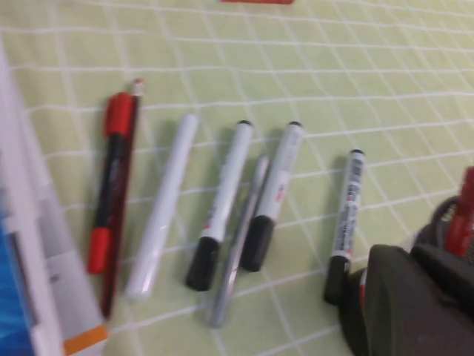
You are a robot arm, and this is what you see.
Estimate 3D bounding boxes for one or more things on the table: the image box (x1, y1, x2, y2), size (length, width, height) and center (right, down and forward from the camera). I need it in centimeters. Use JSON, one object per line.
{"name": "white pen", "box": [185, 120, 253, 291], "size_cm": [14.3, 1.7, 1.5], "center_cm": [-1.1, 1.5, 31.6]}
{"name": "white pen", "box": [241, 122, 304, 271], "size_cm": [14.1, 1.7, 1.6], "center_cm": [2.7, 1.0, 33.7]}
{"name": "white marker with black cap", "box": [324, 150, 365, 306], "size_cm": [14.4, 1.6, 1.5], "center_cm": [8.2, 3.3, 34.6]}

